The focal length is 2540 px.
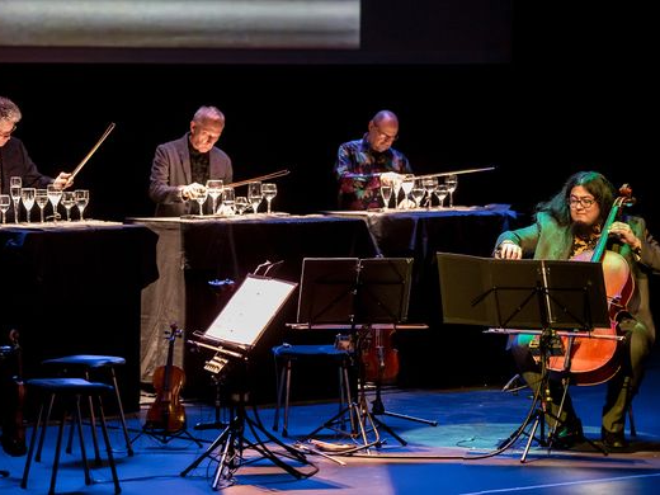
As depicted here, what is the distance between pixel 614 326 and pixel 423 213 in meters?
3.36

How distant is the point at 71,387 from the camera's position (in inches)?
411

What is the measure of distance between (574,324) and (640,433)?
158cm

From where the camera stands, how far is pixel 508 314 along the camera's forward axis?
452 inches

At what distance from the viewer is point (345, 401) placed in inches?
541

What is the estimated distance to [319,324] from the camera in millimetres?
11945

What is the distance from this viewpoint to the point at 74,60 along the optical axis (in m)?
15.4

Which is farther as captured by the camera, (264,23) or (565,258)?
(264,23)

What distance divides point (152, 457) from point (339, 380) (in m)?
2.05

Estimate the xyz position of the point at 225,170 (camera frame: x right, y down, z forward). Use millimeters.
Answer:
(-619, -454, 15035)

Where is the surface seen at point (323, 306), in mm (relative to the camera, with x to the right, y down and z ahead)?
(-33, 275, 11852)

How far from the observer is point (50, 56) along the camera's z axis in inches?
599

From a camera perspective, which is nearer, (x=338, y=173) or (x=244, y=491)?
(x=244, y=491)

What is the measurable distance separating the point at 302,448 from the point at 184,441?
29.2 inches

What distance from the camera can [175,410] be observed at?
12292mm

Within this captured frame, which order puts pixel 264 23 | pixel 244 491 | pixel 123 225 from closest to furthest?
1. pixel 244 491
2. pixel 123 225
3. pixel 264 23

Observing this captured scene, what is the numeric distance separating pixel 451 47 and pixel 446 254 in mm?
5215

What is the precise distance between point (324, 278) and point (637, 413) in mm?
2526

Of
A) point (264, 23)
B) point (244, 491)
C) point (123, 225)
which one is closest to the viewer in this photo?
point (244, 491)

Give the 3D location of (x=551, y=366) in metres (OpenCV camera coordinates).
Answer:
(1.03, 0.55, 11.82)

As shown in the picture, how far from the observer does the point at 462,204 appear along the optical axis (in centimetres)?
1823

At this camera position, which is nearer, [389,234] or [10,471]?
[10,471]

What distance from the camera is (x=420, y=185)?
15112 mm
